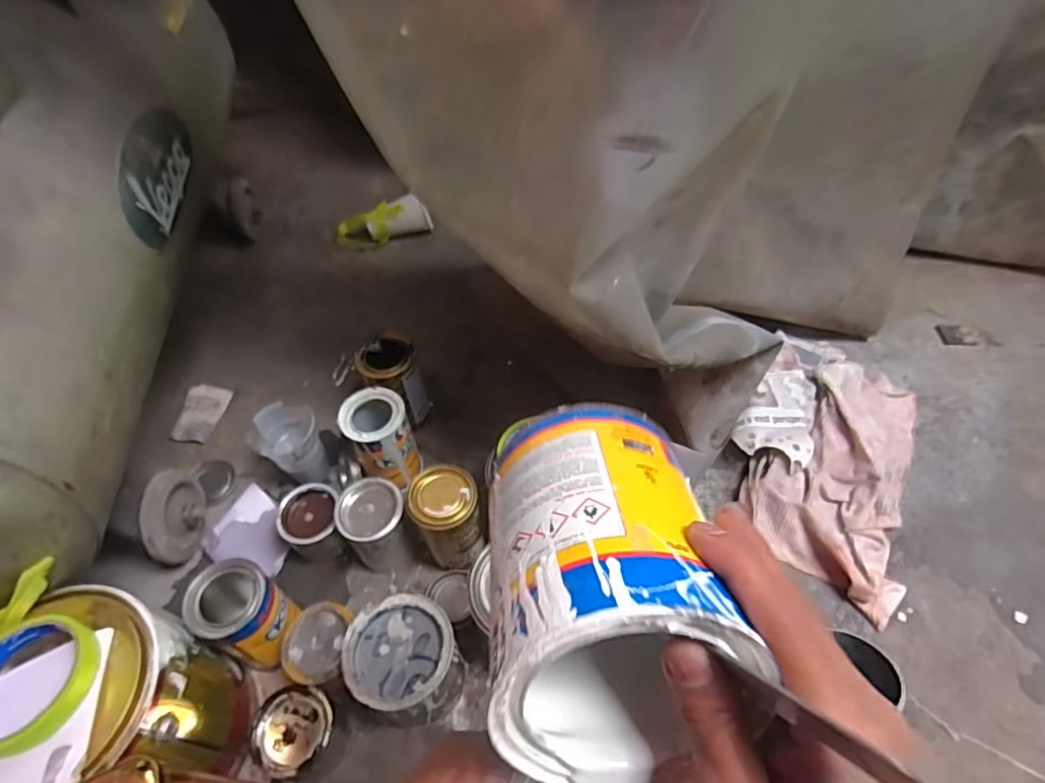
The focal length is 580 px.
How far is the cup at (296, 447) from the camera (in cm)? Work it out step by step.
Edge pixels: (248, 442), (323, 443)
Actual span ≈ 9.3 cm
Span in the image = √((323 - 248)² + (443 - 442)²) = 75 px
Distance from the camera = focal length · actual span / span in the image = 580 · 9.3 / 75 = 71.9 cm
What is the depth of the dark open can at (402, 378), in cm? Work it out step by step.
Edge pixels: (357, 352), (429, 412)
Actual span ≈ 12.4 cm
Span in the image = √((429 - 357)² + (412 - 352)²) = 94 px
Distance from the camera = focal length · actual span / span in the image = 580 · 12.4 / 94 = 76.5 cm
